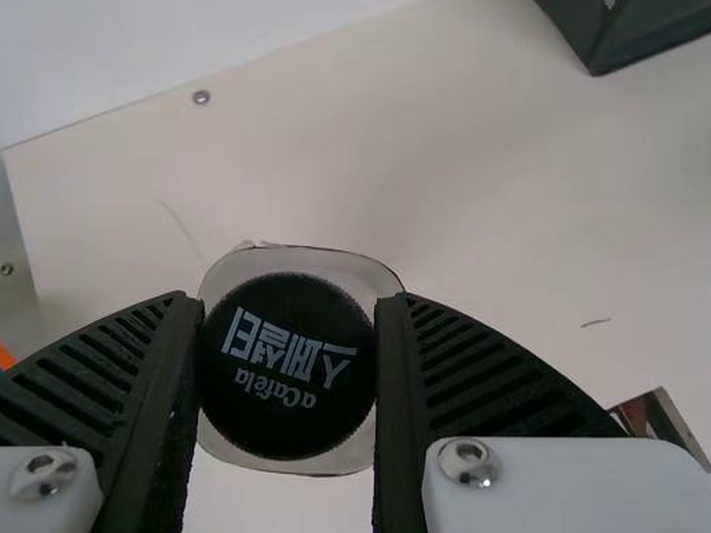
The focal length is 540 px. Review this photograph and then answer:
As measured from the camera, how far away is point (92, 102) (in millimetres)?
424

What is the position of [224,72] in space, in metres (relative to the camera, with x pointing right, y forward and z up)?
(-0.113, 0.456, 0.169)

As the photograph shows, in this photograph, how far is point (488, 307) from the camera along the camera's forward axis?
0.396 meters

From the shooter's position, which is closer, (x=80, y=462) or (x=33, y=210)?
(x=80, y=462)

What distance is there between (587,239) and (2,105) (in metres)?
0.456

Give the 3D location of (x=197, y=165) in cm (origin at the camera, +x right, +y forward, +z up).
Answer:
(-12.8, 42.6, 8.2)

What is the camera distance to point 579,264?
1.342ft

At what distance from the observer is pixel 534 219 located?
420 millimetres

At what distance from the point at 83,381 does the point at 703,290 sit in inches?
17.23

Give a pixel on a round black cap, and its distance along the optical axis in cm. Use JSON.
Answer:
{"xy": [286, 368], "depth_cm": 11.1}

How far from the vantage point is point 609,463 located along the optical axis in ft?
0.229

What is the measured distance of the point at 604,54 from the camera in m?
0.454

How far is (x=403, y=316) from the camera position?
0.114m

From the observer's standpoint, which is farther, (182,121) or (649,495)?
(182,121)

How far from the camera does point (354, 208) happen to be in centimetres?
41.8

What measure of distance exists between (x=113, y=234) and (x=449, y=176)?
26.6 centimetres

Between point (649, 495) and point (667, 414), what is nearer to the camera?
point (649, 495)

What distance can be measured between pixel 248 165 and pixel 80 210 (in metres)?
0.137
